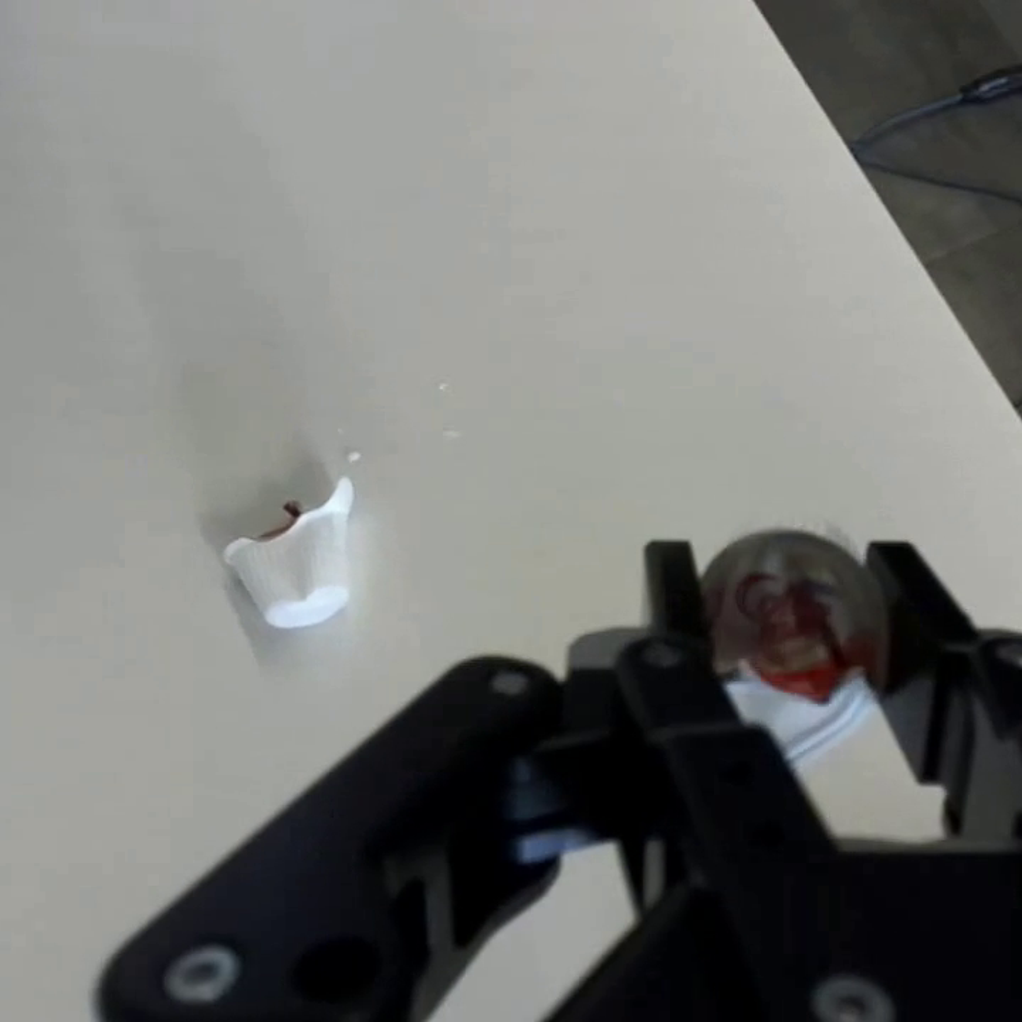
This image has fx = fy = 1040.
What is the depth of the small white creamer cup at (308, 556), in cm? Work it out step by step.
Real span: about 3.0 cm
Edge pixels: (291, 527), (339, 610)
Apparent span = sqrt((339 - 291)^2 + (610 - 527)^2) = 96 px
Depth = focal length * real span / apparent span = 1040 * 3.0 / 96 = 32.5 cm
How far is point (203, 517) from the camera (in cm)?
35.8
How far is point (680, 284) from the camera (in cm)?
37.1
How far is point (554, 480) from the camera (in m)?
0.353
